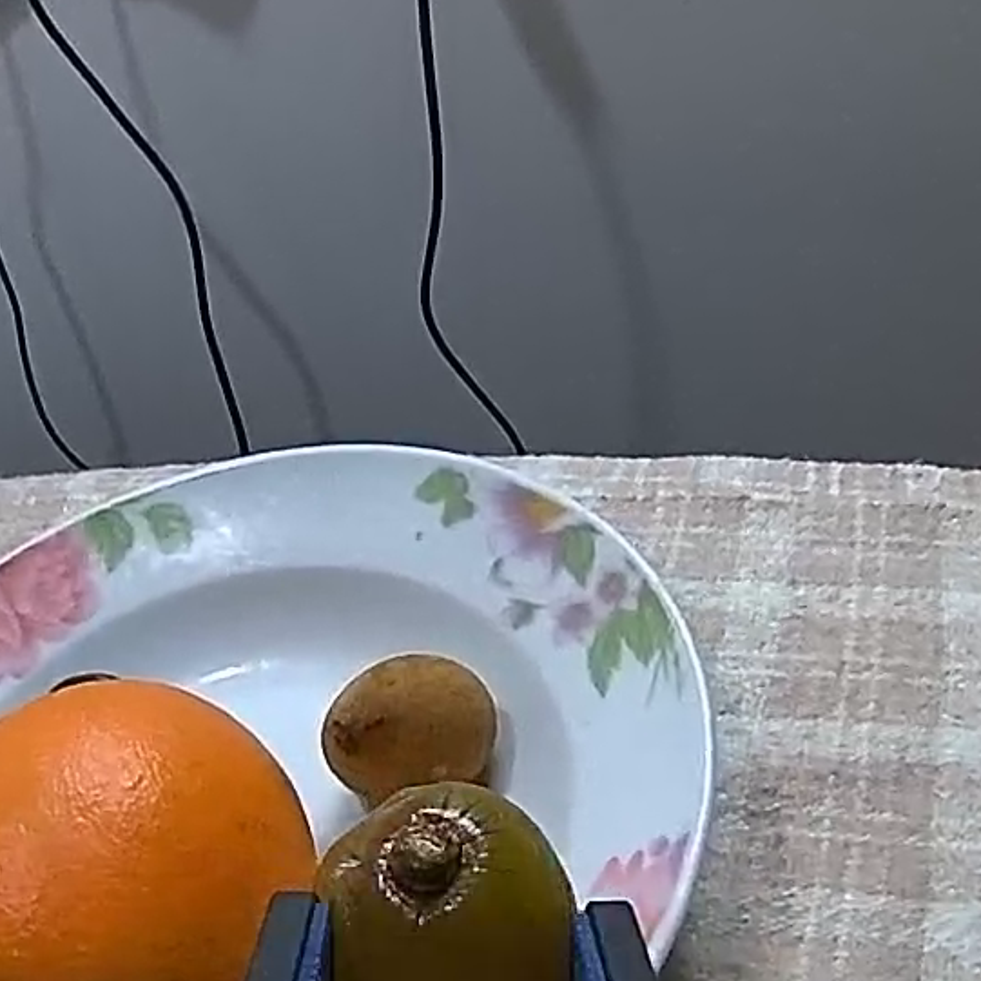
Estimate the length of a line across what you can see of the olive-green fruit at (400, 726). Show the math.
Actual span ≈ 3.1 cm
Opposite edges: (323, 745), (494, 705)
Span in the image = √((494 − 323)² + (745 − 705)²) = 176 px
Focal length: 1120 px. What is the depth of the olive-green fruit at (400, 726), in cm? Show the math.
Depth = focal length × actual span ÷ span in the image = 1120 × 3.1 ÷ 176 = 19.7 cm
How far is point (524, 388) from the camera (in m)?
0.483
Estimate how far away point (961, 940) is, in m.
0.167
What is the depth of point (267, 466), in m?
0.248
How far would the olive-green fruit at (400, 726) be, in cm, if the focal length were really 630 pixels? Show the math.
Depth = focal length × actual span ÷ span in the image = 630 × 3.1 ÷ 176 = 11.1 cm
